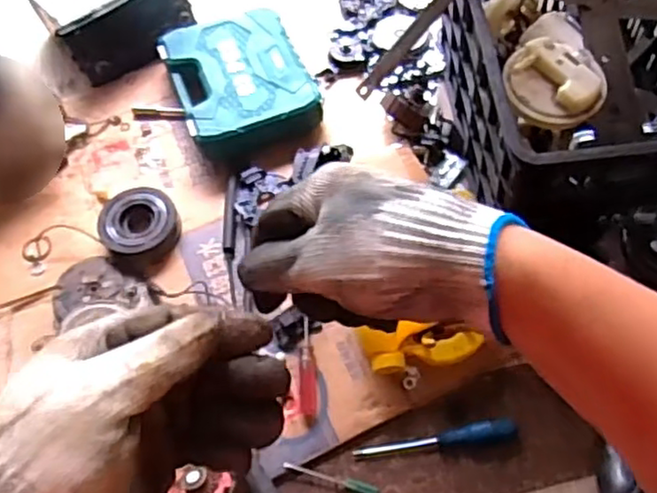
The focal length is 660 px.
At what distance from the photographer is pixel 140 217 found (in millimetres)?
980

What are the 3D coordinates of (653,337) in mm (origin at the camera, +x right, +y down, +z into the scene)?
(131, 37, 251)

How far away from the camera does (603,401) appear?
278 millimetres

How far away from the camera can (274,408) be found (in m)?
0.328

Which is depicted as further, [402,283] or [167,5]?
[167,5]

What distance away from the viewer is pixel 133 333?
0.315 m

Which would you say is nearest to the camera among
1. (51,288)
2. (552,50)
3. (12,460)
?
(12,460)

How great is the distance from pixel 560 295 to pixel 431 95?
83.3 cm

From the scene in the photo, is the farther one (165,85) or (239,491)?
(165,85)

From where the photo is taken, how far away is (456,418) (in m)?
0.839

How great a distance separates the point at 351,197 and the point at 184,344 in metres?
0.097

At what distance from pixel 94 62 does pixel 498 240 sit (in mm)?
974

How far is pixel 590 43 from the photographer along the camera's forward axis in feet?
2.587

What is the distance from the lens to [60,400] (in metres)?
0.277

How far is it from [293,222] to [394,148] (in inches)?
28.31

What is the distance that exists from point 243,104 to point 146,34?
24.9 centimetres

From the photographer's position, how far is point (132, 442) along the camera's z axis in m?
0.289

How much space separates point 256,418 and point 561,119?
1.848 feet

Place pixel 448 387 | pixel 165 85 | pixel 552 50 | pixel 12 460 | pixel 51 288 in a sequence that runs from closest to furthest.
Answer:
pixel 12 460 → pixel 552 50 → pixel 448 387 → pixel 51 288 → pixel 165 85

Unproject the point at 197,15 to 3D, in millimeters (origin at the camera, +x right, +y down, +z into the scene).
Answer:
(-224, -410, 1186)

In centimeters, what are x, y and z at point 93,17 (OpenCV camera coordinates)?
(-35.9, -36.0, 107.1)

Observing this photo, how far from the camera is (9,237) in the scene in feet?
3.368

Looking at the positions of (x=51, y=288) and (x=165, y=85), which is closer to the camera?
(x=51, y=288)
